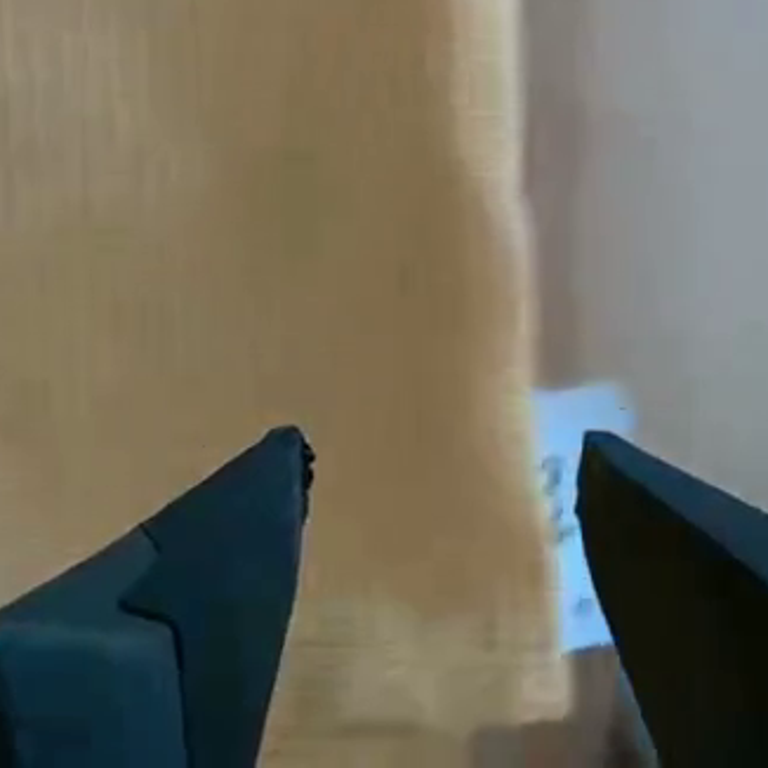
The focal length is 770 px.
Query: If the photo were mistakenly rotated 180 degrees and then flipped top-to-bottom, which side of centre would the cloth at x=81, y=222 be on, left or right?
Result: right
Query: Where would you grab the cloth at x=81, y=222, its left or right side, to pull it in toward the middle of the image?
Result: right
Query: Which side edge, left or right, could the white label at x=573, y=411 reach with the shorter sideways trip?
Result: right
